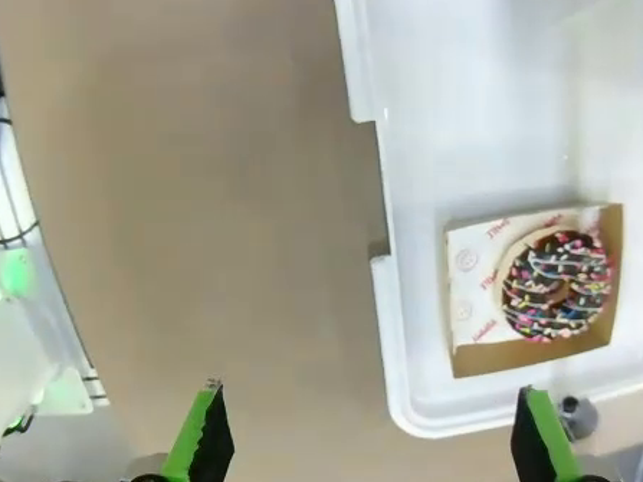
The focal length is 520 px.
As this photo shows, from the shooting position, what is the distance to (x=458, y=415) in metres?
0.424

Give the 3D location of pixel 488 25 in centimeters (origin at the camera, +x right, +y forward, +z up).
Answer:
(11.3, 32.3, 14.8)

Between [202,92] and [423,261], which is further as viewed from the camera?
[423,261]

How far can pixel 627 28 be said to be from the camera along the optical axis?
12.60 inches

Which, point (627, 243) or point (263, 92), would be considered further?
point (627, 243)

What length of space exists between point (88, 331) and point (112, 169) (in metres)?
0.148

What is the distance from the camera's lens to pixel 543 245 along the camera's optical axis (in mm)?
352

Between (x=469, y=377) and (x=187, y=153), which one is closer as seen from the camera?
(x=187, y=153)

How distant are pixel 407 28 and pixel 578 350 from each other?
0.940 ft

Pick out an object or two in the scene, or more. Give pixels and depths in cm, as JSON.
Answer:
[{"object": "sprinkled donut", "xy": [554, 287], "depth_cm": 35.7}]

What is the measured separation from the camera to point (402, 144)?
0.352 meters

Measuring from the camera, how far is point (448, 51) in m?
0.330

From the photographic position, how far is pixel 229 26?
1.079 feet

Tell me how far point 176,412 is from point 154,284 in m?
0.131

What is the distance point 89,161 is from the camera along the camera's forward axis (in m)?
0.362

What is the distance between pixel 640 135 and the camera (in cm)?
35.1

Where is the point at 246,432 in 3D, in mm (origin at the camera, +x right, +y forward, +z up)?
(-70, 457, -176)

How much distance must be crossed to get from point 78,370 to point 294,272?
1.260 ft
